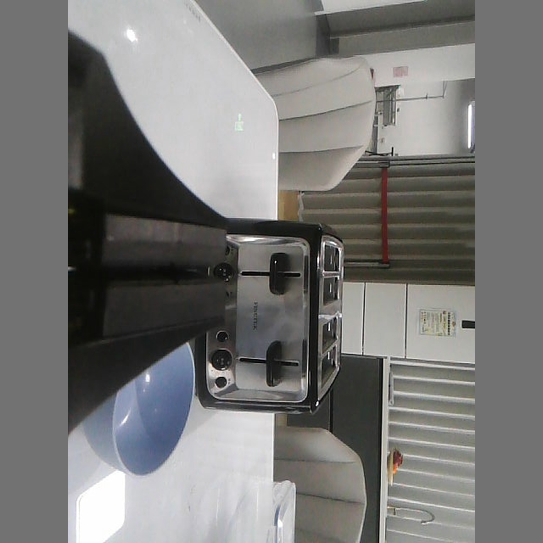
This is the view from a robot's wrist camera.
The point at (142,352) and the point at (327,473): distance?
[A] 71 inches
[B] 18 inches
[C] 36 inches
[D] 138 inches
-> A
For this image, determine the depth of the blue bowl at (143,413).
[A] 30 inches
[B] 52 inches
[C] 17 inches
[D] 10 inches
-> C
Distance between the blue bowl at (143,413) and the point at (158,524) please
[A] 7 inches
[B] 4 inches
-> A
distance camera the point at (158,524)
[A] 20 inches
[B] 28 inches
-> A
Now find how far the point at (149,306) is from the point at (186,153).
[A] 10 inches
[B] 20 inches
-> B
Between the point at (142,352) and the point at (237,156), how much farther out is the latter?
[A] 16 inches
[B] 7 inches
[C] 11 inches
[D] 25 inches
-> D
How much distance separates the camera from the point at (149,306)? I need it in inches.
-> 3 inches
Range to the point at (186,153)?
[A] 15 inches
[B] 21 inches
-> B
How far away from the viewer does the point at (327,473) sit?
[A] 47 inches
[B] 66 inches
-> B
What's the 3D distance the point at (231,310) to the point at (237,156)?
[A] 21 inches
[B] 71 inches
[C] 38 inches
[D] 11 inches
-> D
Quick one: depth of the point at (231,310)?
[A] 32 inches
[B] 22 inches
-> B
